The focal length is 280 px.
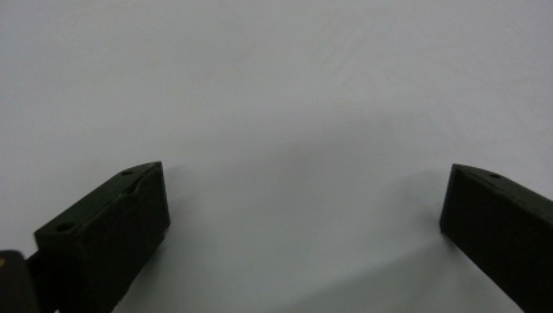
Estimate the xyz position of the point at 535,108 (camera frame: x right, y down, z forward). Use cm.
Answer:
(11.6, -2.1, 12.6)

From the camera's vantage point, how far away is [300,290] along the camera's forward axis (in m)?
0.096

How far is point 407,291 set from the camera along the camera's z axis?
3.75 inches

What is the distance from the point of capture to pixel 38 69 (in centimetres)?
13.9

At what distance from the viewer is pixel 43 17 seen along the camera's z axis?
154 mm

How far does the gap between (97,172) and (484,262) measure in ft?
0.448

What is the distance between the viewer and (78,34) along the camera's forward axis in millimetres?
149

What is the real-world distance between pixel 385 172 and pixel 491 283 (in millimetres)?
49

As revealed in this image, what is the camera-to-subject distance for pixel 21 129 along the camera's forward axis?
125mm

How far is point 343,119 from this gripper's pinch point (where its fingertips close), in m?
0.033

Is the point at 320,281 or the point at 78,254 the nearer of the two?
the point at 78,254

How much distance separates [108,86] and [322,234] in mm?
119

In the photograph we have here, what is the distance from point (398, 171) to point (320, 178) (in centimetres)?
3.2

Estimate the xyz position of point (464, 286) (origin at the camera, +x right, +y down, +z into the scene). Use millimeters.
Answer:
(64, 44, 96)

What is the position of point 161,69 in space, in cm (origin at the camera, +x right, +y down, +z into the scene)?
(-5.7, -4.3, 13.8)

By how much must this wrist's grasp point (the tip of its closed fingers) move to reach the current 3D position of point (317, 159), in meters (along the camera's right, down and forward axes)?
(0.007, -0.006, 0.003)

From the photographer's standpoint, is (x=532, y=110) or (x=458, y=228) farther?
(x=532, y=110)

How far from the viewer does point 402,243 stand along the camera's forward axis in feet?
0.335

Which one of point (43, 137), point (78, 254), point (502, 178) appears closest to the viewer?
point (78, 254)

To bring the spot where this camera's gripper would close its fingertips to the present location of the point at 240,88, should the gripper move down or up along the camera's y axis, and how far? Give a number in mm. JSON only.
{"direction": "up", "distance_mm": 40}

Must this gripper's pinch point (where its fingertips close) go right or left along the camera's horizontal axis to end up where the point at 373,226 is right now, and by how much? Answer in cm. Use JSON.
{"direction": "right", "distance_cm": 2.6}

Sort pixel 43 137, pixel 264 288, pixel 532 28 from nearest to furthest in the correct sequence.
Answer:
pixel 264 288
pixel 43 137
pixel 532 28

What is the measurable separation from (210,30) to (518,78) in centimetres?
15.3

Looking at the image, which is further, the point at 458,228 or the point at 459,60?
the point at 459,60

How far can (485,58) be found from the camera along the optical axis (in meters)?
0.139

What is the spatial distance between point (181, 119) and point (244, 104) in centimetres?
2.9

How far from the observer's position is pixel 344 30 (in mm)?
148
